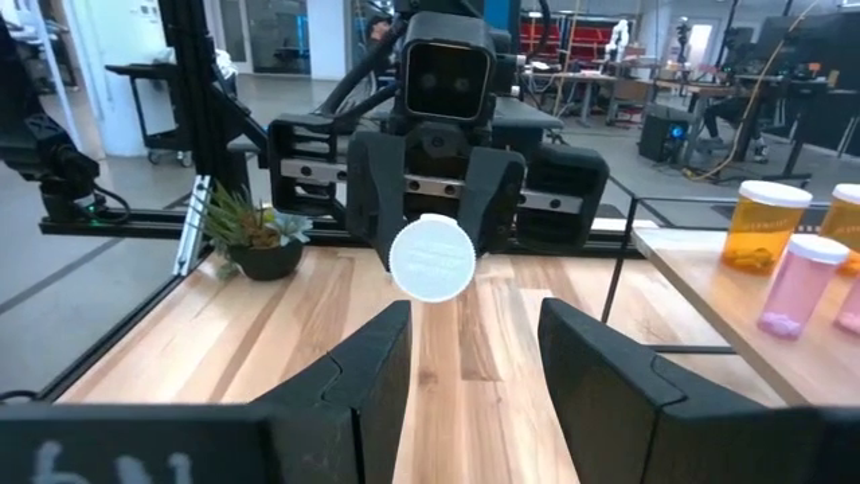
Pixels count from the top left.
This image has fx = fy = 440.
The distance separating the white cap at (432,254) from the fingertips is 3.0 cm.
In the pointing direction, the distance still to close between the jaws and the white-capped pink bottle at (816,254) is 13.2 cm.
Compared with the fingertips, the white-capped pink bottle at (816,254) sits off to the side by 20.4 cm to the right.
